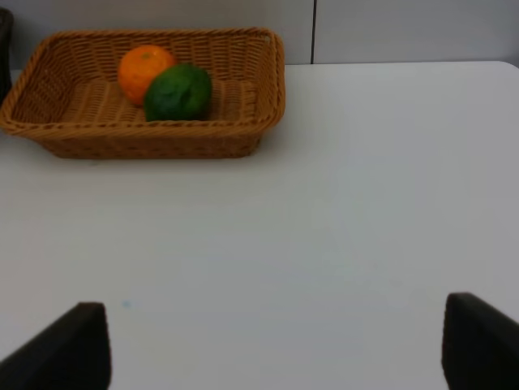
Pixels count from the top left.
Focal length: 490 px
<question>After going 190 millimeters forward, am I still short of the green fruit at (179,93)? Return JSON.</question>
<answer>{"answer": true}</answer>
<question>Is the green fruit at (179,93) on the left or right of the gripper as seen in the photo? Return JSON.</question>
<answer>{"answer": "left"}</answer>
